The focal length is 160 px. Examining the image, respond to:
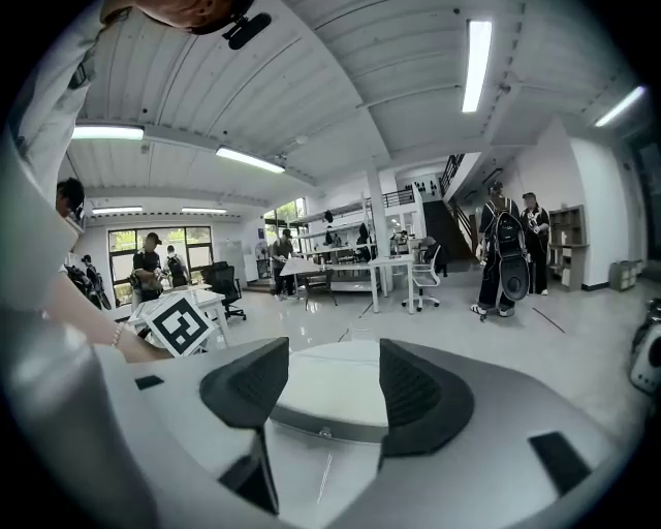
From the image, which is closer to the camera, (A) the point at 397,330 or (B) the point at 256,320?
(A) the point at 397,330

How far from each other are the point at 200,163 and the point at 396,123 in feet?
10.953

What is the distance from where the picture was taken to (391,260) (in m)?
2.023

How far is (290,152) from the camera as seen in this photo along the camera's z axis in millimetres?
2420

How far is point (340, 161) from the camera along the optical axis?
9.676ft

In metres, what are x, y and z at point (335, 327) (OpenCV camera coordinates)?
(0.025, 0.835, 1.922)

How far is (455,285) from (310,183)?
3860mm

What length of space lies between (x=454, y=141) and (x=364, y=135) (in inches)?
73.25

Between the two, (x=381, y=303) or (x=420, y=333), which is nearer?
(x=420, y=333)

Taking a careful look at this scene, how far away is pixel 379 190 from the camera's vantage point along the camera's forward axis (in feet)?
9.716

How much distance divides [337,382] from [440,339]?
5.122 feet

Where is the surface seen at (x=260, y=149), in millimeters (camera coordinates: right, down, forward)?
(-1223, -1911, 2150)

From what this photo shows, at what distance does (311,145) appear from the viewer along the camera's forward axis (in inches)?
90.76

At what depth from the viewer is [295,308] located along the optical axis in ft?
9.076

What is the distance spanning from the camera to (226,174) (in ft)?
8.246

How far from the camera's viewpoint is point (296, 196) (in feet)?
13.109

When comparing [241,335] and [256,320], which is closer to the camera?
[241,335]
